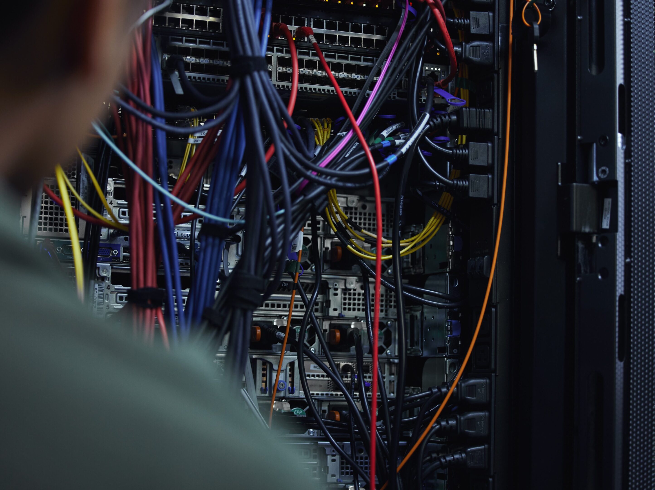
(1) Which of the two, the yellow cable at column 72, row 231 or the orange cable at column 286, row 336, is further from the camera?
Solution: The orange cable.
(2) Which is nearer in depth, the blue cable at column 168, row 209 or the black cable at column 304, row 372?
Solution: The blue cable.
(3) Estimate, in the real 3D scene, the distance from the black cable at column 304, row 372 to the orange cable at column 286, row 336. [cm] Roughly is fine.
Solution: 6cm.
(4) what depth is the red cable at column 293, row 85 at
[cm] Roughly is fine.
Solution: 97cm.
(5) How far is the blue cable at column 168, row 209 to the yellow cable at column 72, row 231? [cm] Roughly is fine.
Solution: 11cm.
(6) Which of these is closer to the viewer: point column 538, row 284 or the teal cable at column 158, row 185?
Solution: The teal cable at column 158, row 185.
(7) From this vantage point, how far off is point column 638, row 347? [cm] Roughly is fine.
Solution: 99cm.
